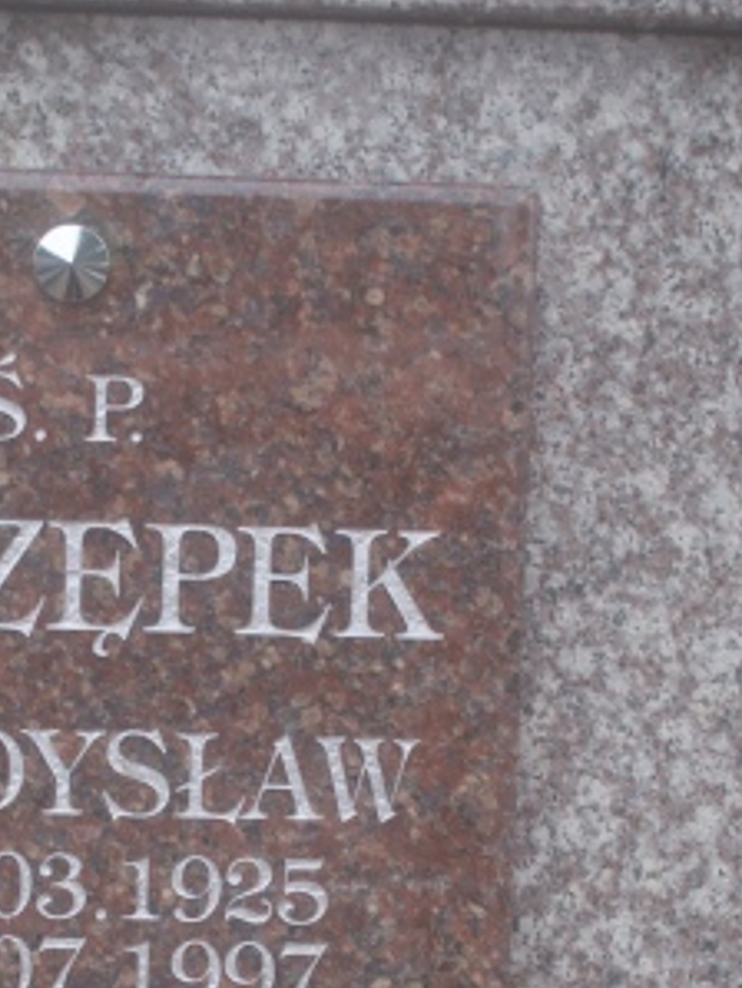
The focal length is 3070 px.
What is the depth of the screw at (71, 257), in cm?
97.0
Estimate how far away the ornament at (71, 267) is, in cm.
97.0
